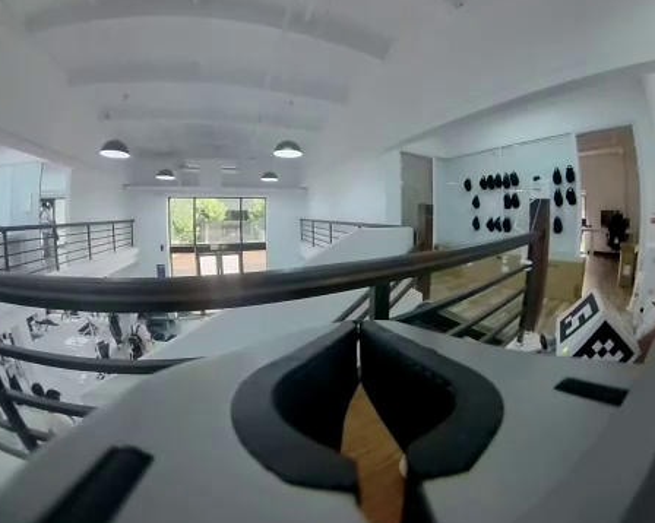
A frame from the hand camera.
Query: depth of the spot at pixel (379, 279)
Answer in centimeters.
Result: Approximately 68.4 cm.
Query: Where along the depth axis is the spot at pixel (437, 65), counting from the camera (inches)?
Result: That's 69.0 in.
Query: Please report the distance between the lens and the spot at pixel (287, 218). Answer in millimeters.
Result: The spot at pixel (287, 218) sits about 6762 mm away.
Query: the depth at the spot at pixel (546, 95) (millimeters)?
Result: It's 1011 mm away.
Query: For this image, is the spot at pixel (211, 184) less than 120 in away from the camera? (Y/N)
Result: N.
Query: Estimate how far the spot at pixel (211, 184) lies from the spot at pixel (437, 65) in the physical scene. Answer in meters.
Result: It comes to 5.900 m.
